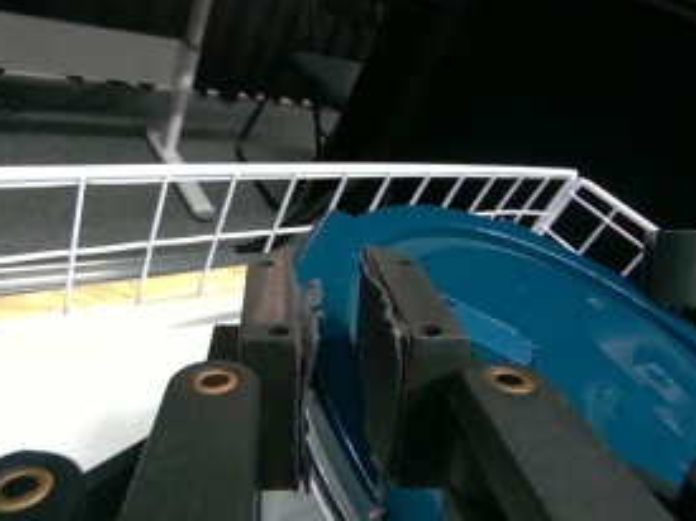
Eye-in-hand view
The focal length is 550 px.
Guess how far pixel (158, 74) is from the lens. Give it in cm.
165.8 centimetres
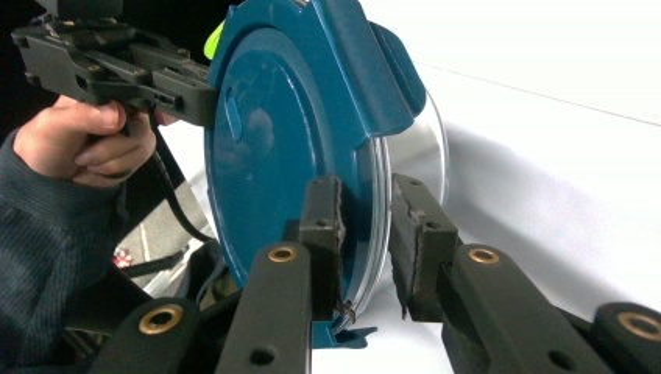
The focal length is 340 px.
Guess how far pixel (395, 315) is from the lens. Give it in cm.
17.7 centimetres
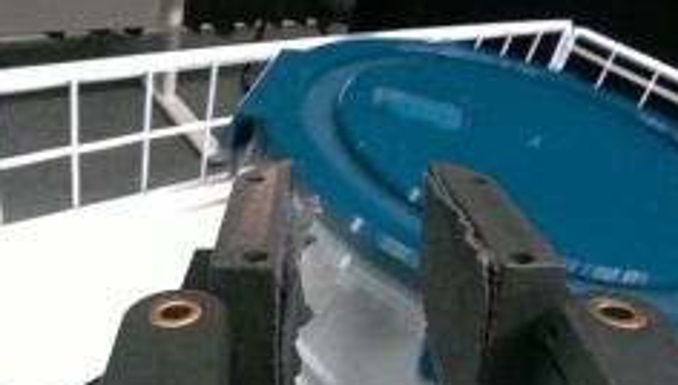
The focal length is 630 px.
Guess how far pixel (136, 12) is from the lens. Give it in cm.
172.9 centimetres
